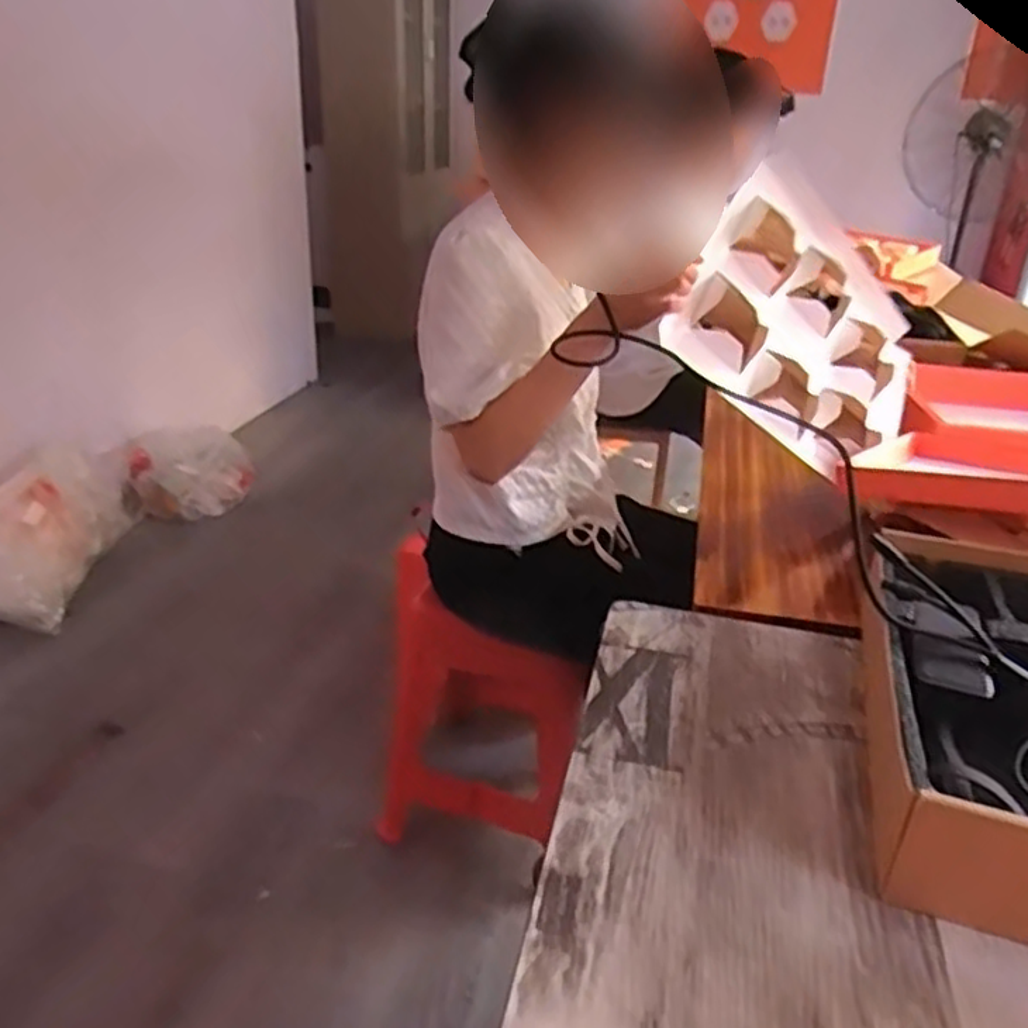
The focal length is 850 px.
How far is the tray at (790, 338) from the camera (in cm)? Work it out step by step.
Endpoints: (708, 243), (903, 411)
Physical span ≈ 31.5 cm
Span in pixels = √((903 - 708)² + (411 - 243)²) = 257 px
Distance from the camera = focal length × physical span / span in pixels = 850 × 31.5 / 257 = 104.2 cm
